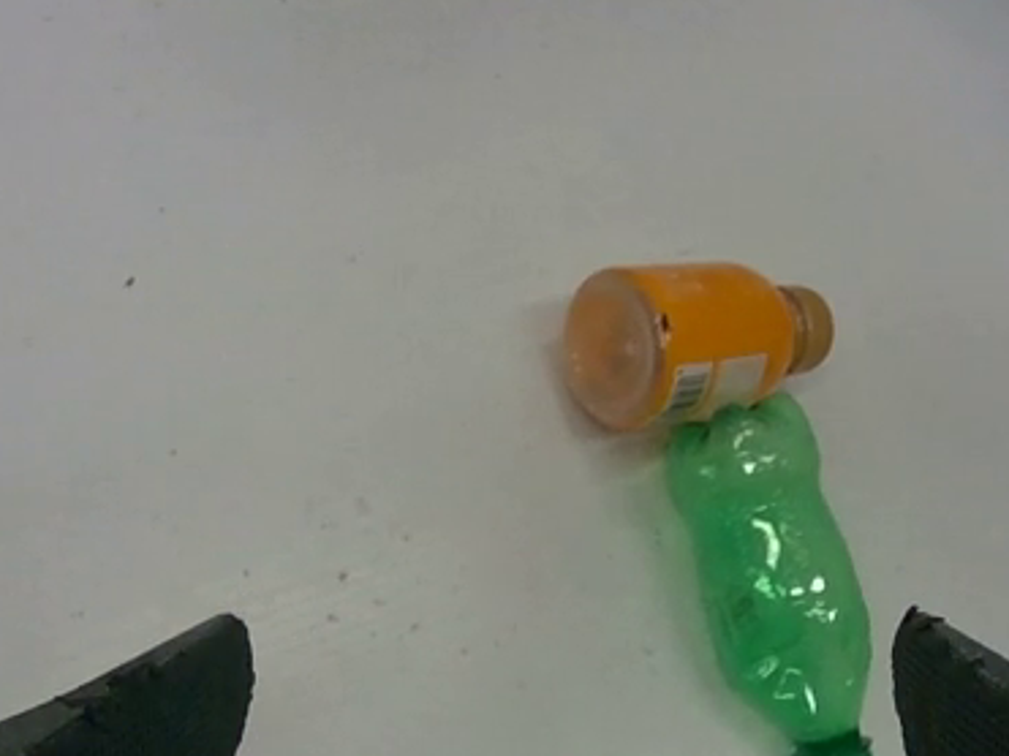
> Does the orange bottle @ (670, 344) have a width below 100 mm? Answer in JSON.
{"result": true}
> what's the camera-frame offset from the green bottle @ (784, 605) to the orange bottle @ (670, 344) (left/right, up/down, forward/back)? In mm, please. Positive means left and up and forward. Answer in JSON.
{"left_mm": 44, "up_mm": 97, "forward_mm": -9}
